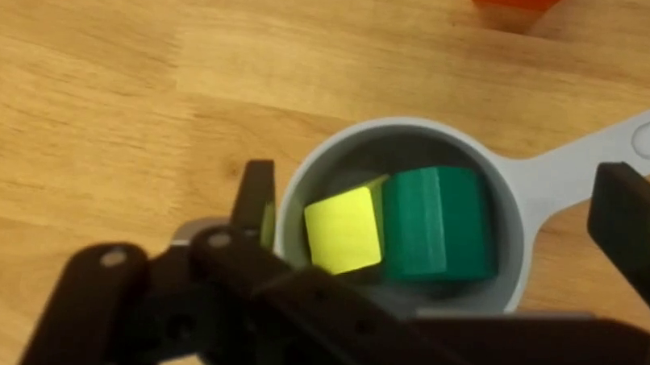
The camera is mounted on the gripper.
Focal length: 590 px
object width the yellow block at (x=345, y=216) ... 3.0 cm.
